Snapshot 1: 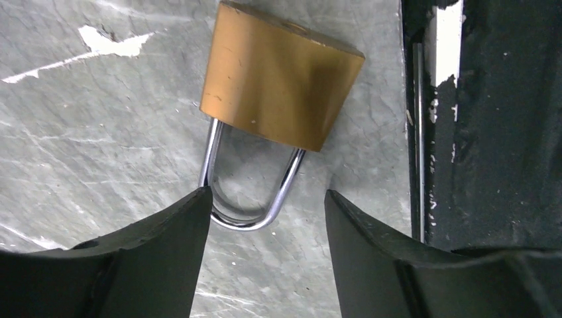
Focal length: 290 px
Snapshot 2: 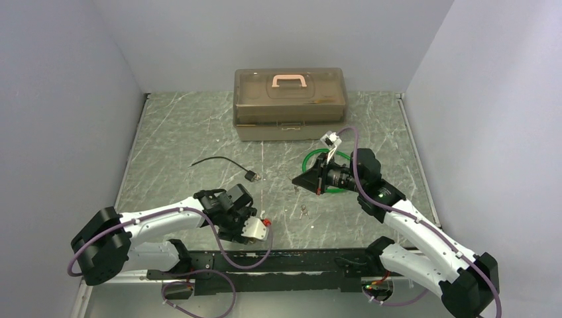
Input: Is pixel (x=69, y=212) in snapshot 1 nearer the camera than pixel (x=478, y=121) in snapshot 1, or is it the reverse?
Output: pixel (x=478, y=121) in snapshot 1
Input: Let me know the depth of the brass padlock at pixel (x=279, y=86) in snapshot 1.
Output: 108mm
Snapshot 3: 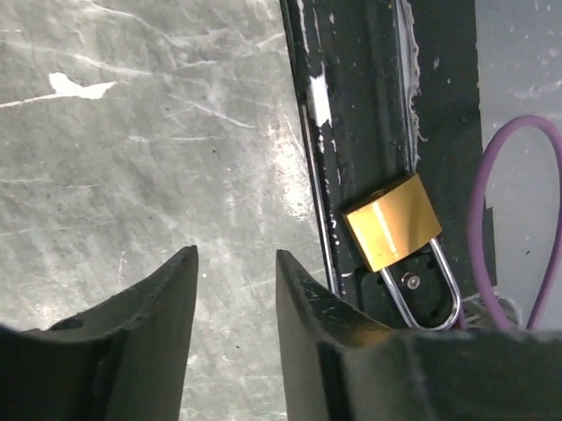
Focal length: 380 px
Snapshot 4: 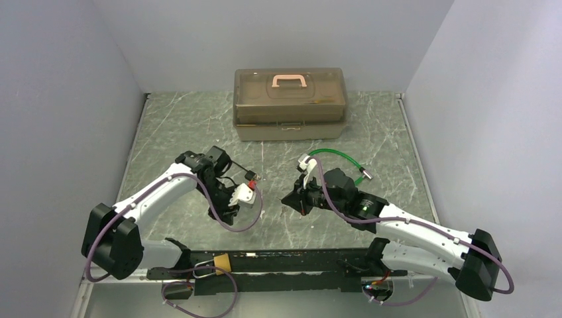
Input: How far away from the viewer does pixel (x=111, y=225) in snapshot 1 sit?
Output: 196mm
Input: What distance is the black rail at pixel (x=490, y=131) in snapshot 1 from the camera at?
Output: 125mm
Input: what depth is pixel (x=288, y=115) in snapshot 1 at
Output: 115mm
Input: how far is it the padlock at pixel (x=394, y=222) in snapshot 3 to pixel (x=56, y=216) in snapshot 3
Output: 206mm
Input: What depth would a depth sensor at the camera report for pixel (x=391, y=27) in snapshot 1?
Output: 110mm
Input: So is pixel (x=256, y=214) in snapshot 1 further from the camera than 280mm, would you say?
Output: nope
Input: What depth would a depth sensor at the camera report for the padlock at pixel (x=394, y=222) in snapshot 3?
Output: 252mm
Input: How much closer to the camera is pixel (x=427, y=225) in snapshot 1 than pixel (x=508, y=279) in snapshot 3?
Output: 152mm
